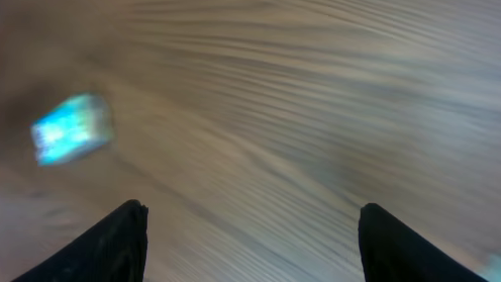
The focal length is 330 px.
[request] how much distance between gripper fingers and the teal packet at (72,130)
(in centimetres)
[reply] Estimated at 30.1 centimetres.
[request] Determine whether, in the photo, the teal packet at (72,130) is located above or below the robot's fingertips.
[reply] The teal packet at (72,130) appears above the robot's fingertips in the photo.
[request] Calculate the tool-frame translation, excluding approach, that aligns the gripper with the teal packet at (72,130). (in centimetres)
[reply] Move 19.2 centimetres to the left and 9.5 centimetres down.
